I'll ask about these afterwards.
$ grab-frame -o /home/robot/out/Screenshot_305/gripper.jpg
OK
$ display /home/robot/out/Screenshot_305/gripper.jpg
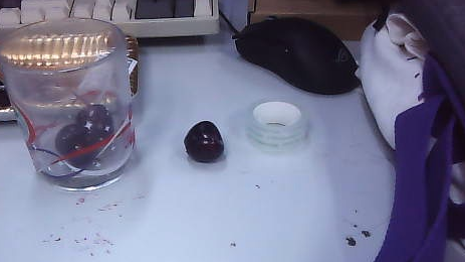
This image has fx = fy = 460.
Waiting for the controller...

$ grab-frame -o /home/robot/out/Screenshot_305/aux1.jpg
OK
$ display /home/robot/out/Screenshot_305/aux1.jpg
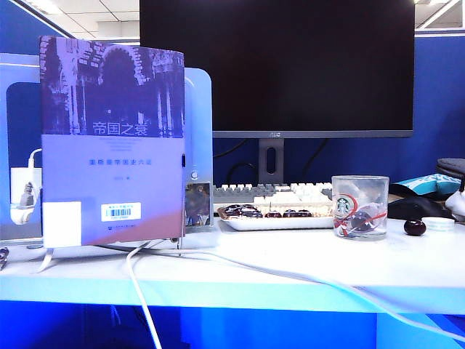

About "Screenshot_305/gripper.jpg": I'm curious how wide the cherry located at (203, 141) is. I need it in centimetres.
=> 2.8 centimetres
